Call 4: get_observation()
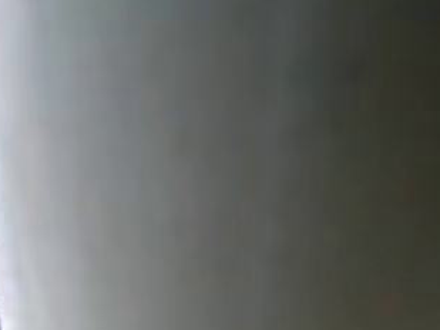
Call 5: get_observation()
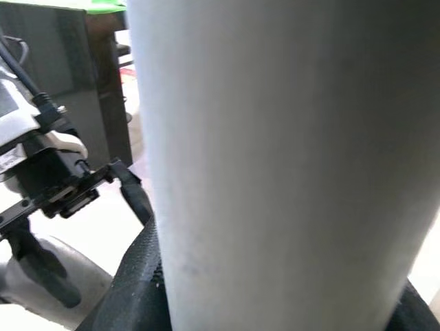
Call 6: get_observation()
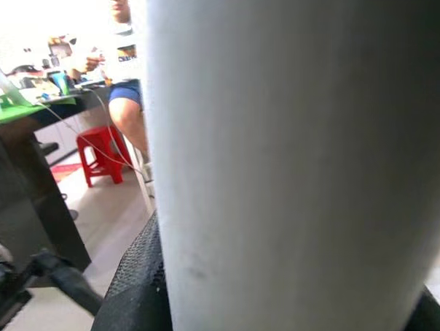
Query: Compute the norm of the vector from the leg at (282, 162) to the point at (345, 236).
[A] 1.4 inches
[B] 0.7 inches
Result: [B] 0.7 inches
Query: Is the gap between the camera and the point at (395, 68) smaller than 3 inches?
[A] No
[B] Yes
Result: [B] Yes
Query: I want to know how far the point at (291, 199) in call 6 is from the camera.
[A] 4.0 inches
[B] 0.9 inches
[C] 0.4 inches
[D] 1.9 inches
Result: [D] 1.9 inches
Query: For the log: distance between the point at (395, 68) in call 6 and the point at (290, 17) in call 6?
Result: 0.6 inches.
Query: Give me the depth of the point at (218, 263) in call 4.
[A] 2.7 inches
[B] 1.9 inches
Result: [B] 1.9 inches
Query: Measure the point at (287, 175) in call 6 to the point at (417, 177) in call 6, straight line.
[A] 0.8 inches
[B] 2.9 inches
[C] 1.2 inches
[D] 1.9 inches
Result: [A] 0.8 inches
